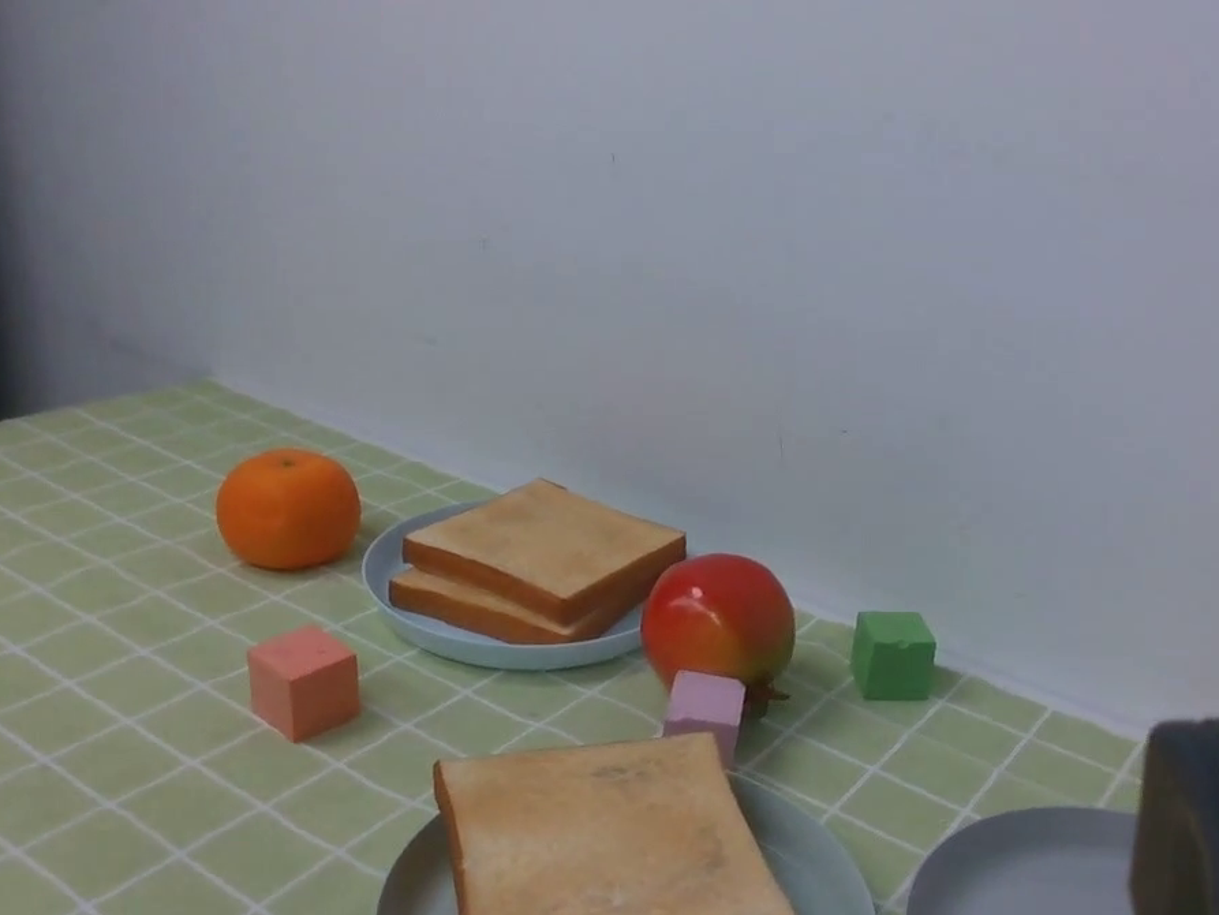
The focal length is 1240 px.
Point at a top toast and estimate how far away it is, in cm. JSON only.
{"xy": [614, 882], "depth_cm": 44.4}
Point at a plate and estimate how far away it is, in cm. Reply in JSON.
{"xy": [814, 869], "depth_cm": 51.1}
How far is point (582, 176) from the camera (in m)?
0.743
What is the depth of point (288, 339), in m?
0.939
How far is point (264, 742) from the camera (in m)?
0.573
